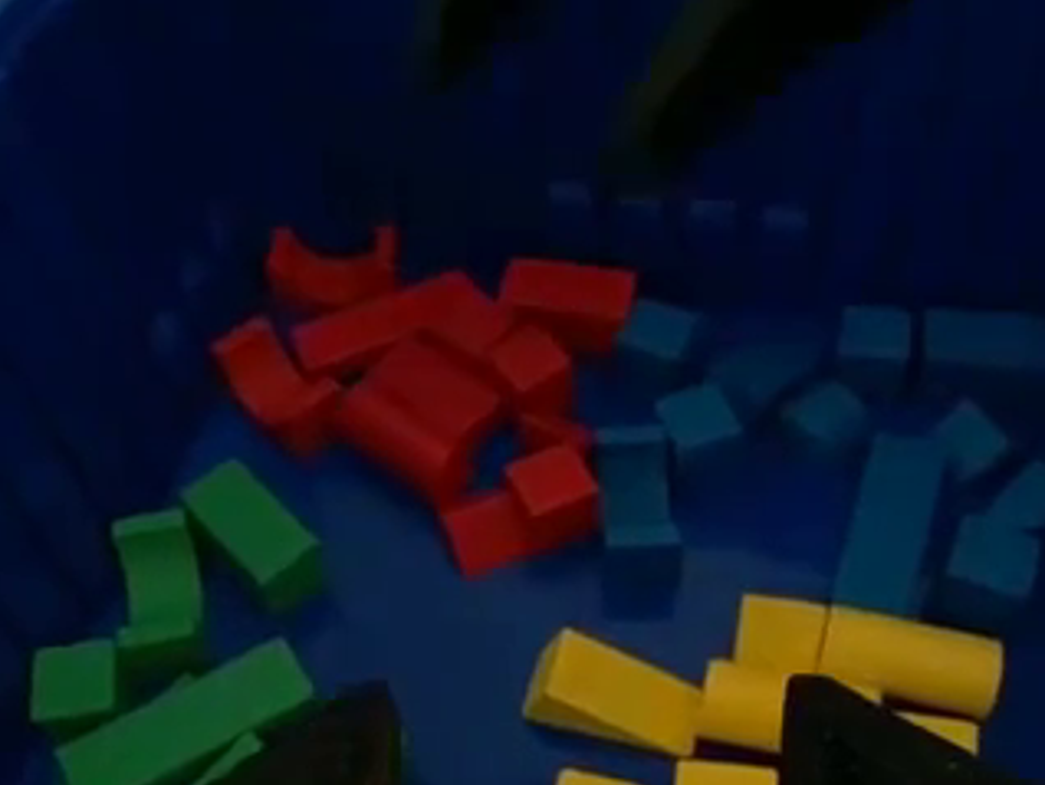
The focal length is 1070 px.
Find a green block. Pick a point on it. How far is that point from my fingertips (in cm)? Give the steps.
Where the fingertips would meet: at (598, 723), depth: about 11.0 cm
Green block: at (248, 523), depth: about 42.9 cm
Forward = object depth - fingertip depth = 42.9 - 11.0 = 31.9 cm
Right of the fingertips: about -11.2 cm
Down from the fingertips: about -2.5 cm
Total distance = sqrt(forward^2 + right^2 + down^2) = sqrt(31.9^2 + (-11.2)^2 + (-2.5)^2) = 33.9 cm
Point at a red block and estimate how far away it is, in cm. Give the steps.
Pixel: (576, 297)
Edge pixels: (499, 299), (627, 314)
Apparent size = sqrt((627 - 499)^2 + (314 - 299)^2) = 129 px
Physical size: about 5.8 cm
Distance from the camera = focal length * physical size / apparent size = 1070 * 5.8 / 129 = 48.1 cm
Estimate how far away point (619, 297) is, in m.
0.473
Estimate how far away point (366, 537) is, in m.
0.455
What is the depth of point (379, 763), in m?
0.091
